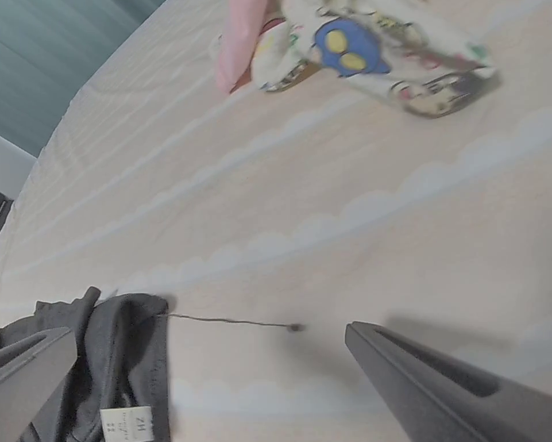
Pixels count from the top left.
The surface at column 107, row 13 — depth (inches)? 45.2 inches
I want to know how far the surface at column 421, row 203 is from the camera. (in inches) 5.2 inches
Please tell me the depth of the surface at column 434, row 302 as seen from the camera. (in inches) 4.4 inches
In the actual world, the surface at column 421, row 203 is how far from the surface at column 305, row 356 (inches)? 3.3 inches
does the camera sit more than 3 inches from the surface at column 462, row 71 yes
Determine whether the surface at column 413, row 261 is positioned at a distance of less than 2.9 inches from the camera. no
